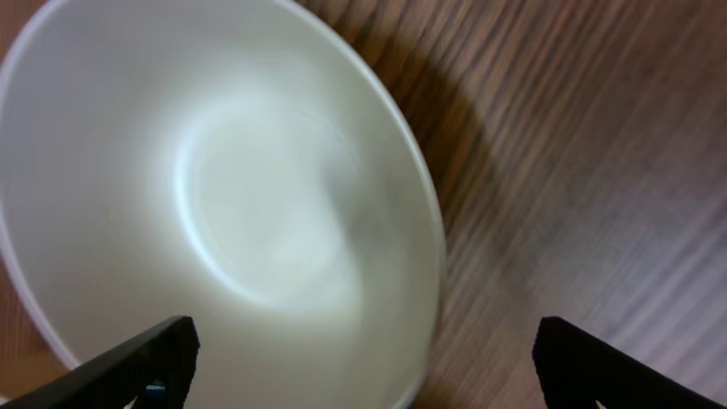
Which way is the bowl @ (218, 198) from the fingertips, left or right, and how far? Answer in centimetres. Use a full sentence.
Compared with the fingertips, the bowl @ (218, 198) sits off to the side by 7.7 centimetres to the left.
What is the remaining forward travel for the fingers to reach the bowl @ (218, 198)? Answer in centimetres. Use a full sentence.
Only counting the approach direction, the bowl @ (218, 198) is forward of the fingertip plane by 10.8 centimetres.
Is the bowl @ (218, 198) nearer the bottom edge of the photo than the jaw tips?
No.
